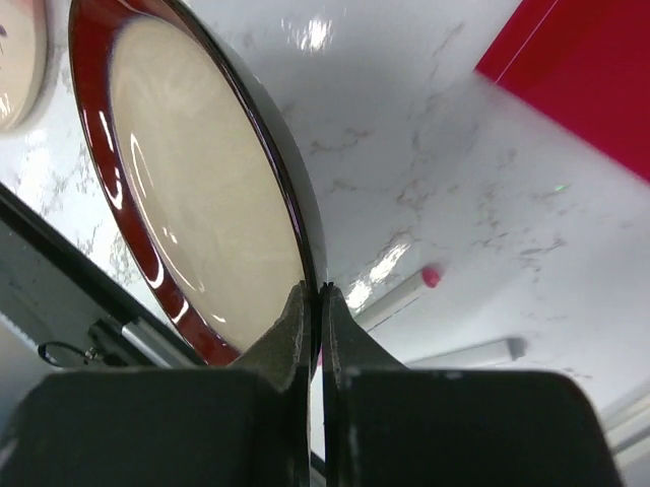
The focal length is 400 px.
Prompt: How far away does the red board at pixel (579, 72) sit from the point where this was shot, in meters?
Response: About 0.187 m.

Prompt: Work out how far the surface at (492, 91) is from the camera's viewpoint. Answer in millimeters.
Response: The surface at (492, 91) sits about 205 mm away.

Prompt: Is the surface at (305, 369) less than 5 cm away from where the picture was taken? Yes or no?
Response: No

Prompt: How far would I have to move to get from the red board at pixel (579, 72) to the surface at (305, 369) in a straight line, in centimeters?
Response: They're about 19.7 cm apart.

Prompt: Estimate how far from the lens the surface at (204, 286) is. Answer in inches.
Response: 9.2 in, roughly.

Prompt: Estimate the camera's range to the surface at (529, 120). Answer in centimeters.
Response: Depth: 20.3 cm.

